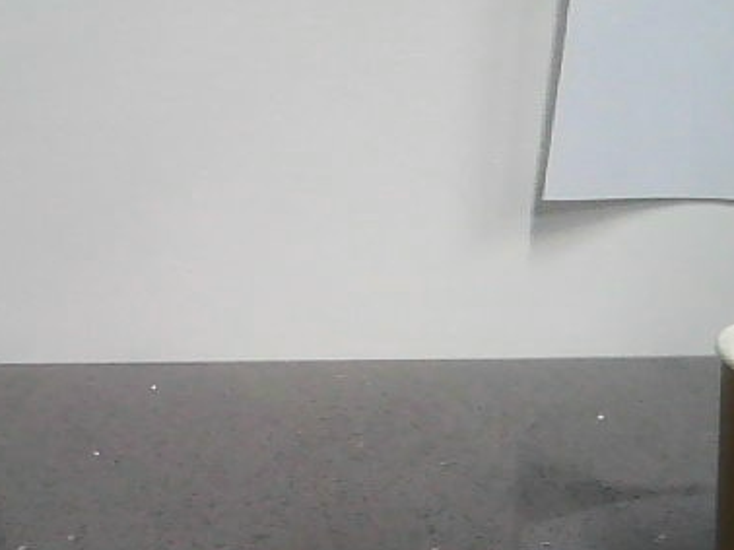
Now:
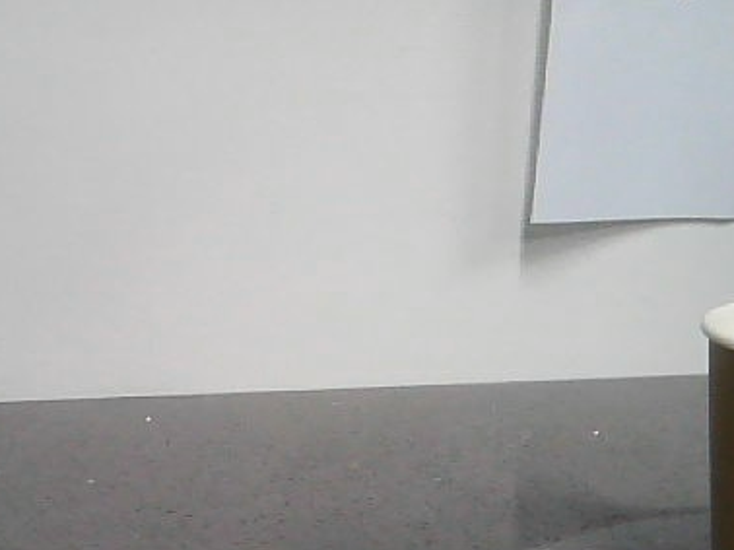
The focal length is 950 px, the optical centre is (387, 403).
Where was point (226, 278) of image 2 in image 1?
[234, 247]
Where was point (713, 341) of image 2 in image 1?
[726, 364]
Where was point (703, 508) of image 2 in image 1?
[707, 506]
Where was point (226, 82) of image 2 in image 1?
[239, 47]
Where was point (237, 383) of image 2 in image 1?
[243, 352]
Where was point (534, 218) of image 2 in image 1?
[546, 195]
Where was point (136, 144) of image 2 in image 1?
[147, 108]
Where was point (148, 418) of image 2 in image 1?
[153, 387]
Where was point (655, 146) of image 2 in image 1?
[673, 126]
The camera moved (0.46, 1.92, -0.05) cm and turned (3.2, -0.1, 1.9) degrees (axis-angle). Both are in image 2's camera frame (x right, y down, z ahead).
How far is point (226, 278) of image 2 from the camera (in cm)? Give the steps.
Match in image 1: (234, 247)
Lens distortion: small
With the camera's turn undone = (234, 247) rotated by (-3.2, 0.1, -1.9) degrees = (233, 306)
Disparity in y = 306 − 278 = 28 px
Pixels from centre = 306 − 403 = -97 px
Depth = (focal length × move down − pixels from centre × move ahead) ÷ disparity = (950 × 1.92 − (-97) × (-0.05)) ÷ 28 = (1824 − 4.85) ÷ 28 = 1819.15 ÷ 28 = 65.0 cm
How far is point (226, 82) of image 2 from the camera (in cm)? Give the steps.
Match in image 1: (239, 47)
Lens distortion: small
With the camera's turn undone = (239, 47) rotated by (-3.2, 0.1, -1.9) degrees = (233, 111)
Disparity in y = 111 − 82 = 29 px
Pixels from centre = 111 − 403 = -292 px
Depth = (focal length × move down − pixels from centre × move ahead) ÷ disparity = (950 × 1.92 − (-292) × (-0.05)) ÷ 29 = (1824 − 14.6) ÷ 29 = 1809.4 ÷ 29 = 62.4 cm
